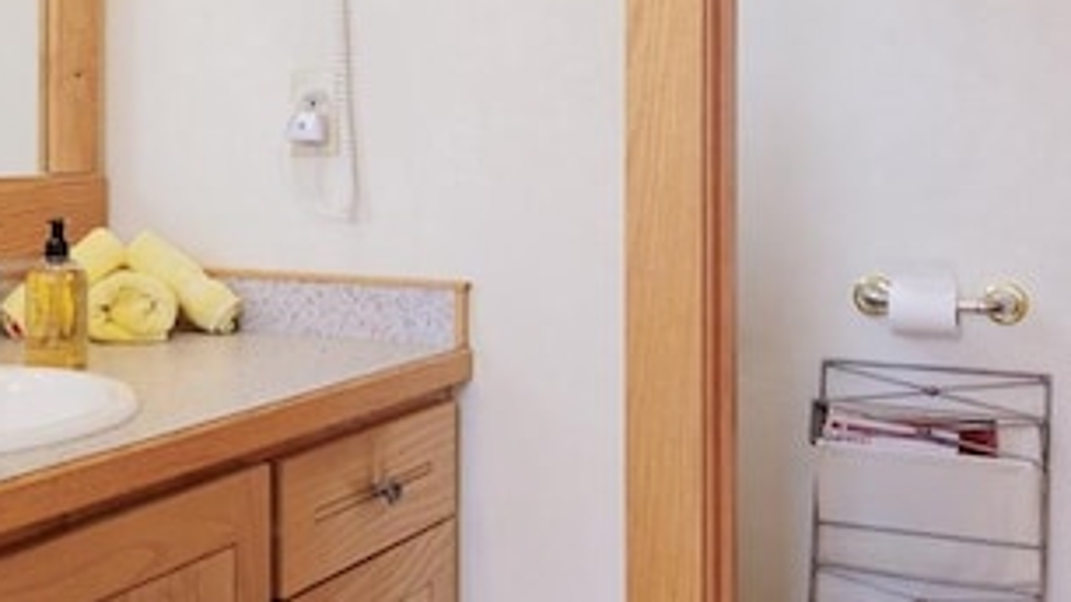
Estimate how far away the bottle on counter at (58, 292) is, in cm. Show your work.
Endpoints: (56, 216), (56, 367)
Physical span ≈ 18.3 cm
Span in the image = 367 − 216 = 151 px
Focal length ≈ 1550 px
Depth = focal length × physical span / span in the image = 1550 × 18.3 / 151 = 187.8 cm
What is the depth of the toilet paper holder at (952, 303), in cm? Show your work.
Endpoints: (851, 300), (1030, 312)
Physical span ≈ 30.1 cm
Span in the image = √((1030 − 851)² + (312 − 300)²) = 179 px
Depth = focal length × physical span / span in the image = 1550 × 30.1 / 179 = 260.6 cm
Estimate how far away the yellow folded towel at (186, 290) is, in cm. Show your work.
Endpoints: (130, 249), (238, 329)
Physical span ≈ 17.6 cm
Span in the image = √((238 − 130)² + (329 − 249)²) = 134 px
Depth = focal length × physical span / span in the image = 1550 × 17.6 / 134 = 203.6 cm
